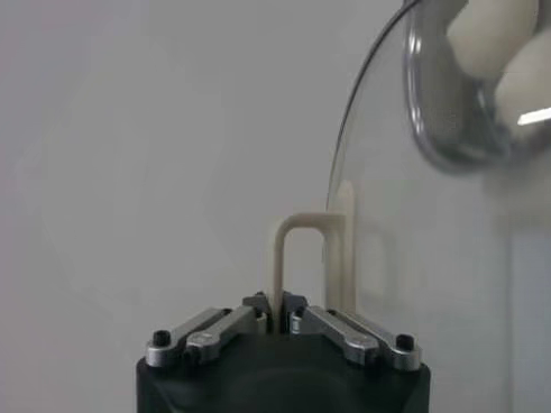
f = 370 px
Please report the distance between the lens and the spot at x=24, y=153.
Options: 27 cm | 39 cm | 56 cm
56 cm
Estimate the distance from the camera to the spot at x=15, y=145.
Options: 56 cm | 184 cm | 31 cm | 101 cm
56 cm
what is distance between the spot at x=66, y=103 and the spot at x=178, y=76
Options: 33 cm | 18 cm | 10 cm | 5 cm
18 cm
